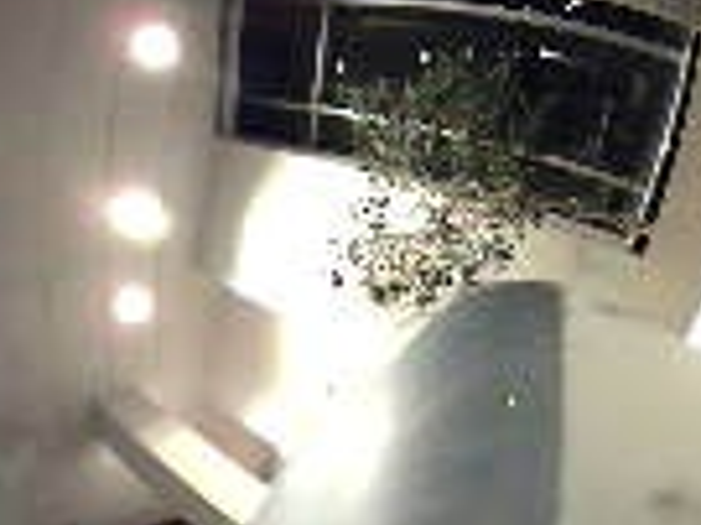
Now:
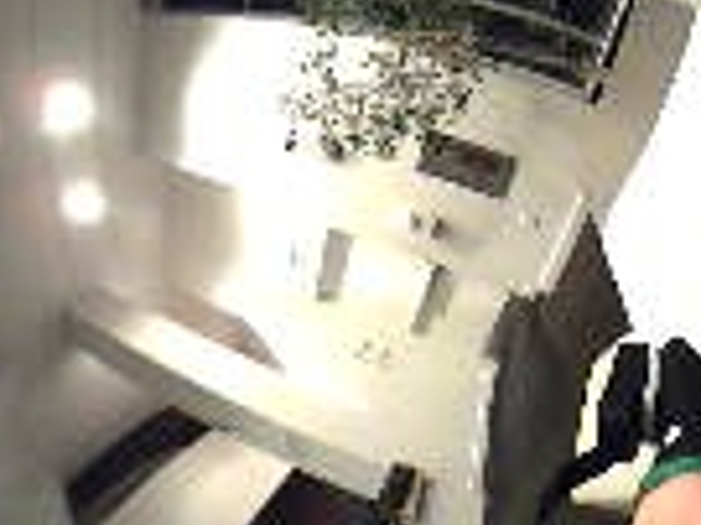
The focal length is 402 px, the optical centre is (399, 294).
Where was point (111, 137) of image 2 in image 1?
[169, 249]
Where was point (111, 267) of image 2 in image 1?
[149, 373]
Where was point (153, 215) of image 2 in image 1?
[197, 334]
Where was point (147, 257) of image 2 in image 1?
[187, 372]
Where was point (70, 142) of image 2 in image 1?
[129, 246]
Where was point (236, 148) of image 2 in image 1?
[285, 277]
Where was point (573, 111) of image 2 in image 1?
[615, 266]
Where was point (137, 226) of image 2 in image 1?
[181, 340]
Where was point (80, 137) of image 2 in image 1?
[139, 243]
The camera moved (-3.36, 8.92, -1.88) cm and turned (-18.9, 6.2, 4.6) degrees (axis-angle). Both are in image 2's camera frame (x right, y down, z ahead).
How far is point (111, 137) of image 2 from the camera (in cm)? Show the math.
Same point in image 1: (169, 249)
Lens distortion: too large to triangulate
Estimated depth ≈ 296.5 cm
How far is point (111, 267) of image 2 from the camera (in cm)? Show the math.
Same point in image 1: (149, 373)
Lens distortion: too large to triangulate
Estimated depth ≈ 358.2 cm
